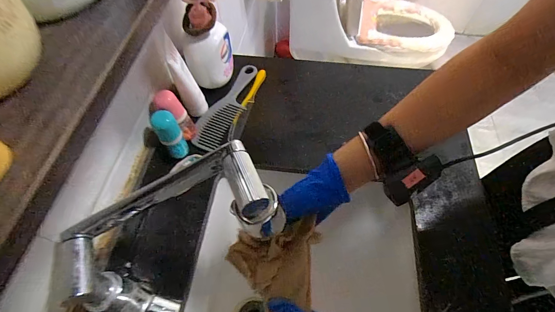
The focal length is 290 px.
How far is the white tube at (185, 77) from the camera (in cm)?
47.5
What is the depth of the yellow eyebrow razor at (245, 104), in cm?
55.0
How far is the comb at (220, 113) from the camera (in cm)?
53.9
